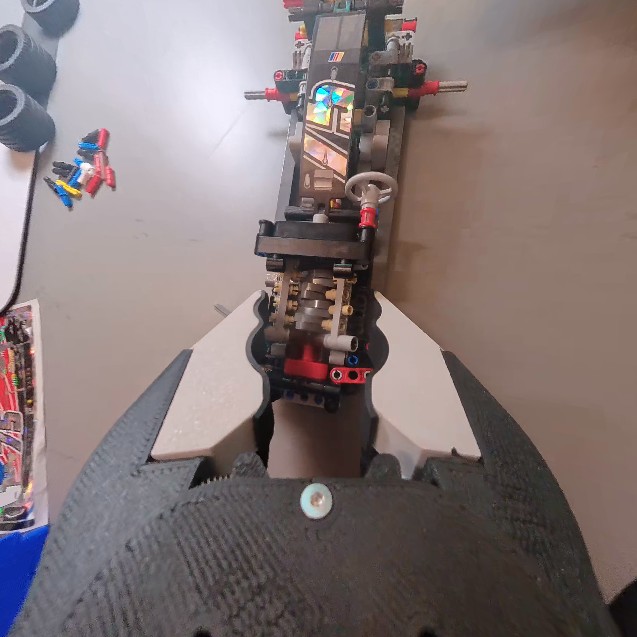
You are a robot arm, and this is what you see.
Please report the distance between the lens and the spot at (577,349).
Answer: 142 mm
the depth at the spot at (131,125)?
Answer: 210 mm
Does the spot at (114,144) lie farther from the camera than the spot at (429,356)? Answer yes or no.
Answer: yes
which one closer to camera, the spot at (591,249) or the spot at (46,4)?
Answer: the spot at (591,249)
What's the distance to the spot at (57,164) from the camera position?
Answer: 213 mm
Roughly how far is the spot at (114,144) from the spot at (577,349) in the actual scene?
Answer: 343 mm
